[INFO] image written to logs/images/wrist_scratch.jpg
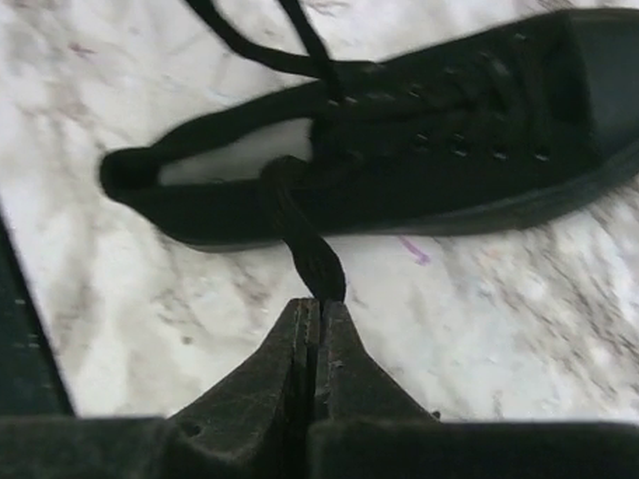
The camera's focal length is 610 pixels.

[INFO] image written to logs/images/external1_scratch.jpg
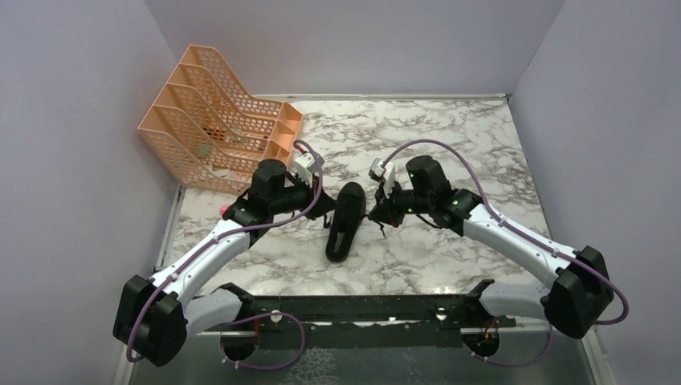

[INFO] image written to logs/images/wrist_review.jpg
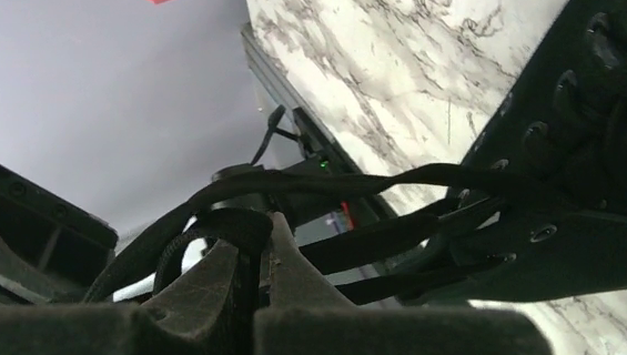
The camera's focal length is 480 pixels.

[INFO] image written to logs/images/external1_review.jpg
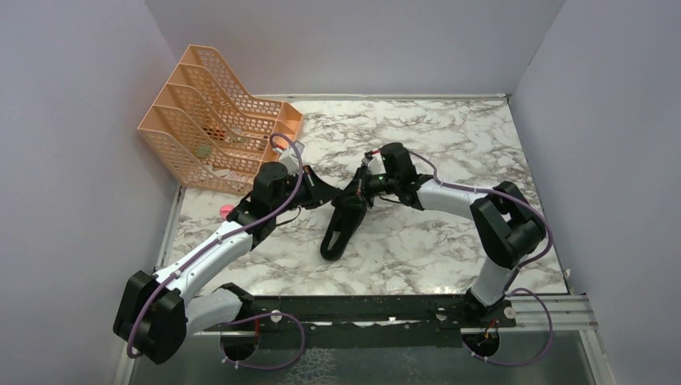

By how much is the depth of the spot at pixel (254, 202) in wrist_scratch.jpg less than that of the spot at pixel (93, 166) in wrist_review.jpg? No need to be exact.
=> 461 mm
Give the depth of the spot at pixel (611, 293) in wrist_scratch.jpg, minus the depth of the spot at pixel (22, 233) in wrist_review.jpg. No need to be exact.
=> 90 mm
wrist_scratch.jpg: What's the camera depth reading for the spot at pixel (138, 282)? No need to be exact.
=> 318 mm
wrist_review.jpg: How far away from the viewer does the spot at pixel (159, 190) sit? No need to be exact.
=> 806 mm
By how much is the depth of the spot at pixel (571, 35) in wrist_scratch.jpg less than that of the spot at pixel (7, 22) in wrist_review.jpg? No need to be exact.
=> 295 mm
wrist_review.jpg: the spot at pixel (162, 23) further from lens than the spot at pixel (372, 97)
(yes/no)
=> yes
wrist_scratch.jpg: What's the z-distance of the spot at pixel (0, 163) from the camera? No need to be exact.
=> 342 mm
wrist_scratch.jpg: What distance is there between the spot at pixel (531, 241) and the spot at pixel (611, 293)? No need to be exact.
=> 42 mm
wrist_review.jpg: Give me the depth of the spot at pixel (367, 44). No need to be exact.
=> 331 mm
